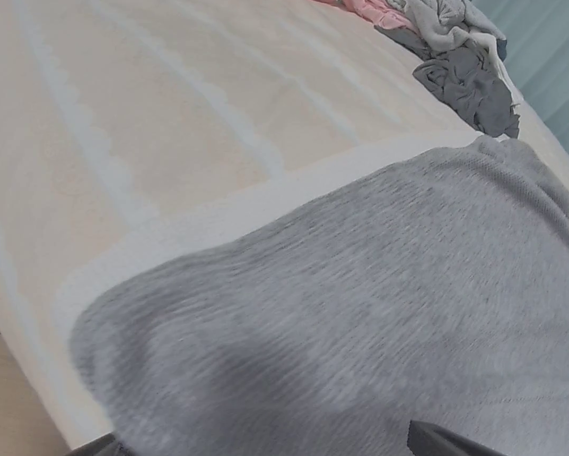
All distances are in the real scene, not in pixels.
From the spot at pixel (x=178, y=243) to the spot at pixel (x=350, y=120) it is 16.0 centimeters.
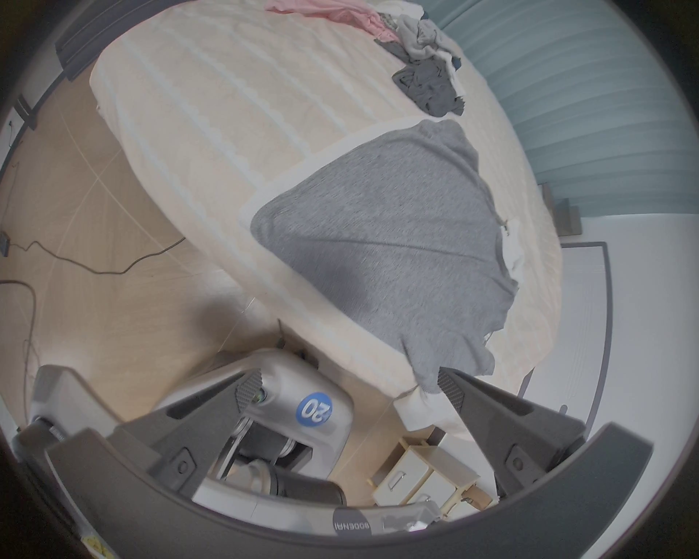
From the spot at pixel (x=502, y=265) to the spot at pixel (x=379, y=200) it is 40.0 centimeters.
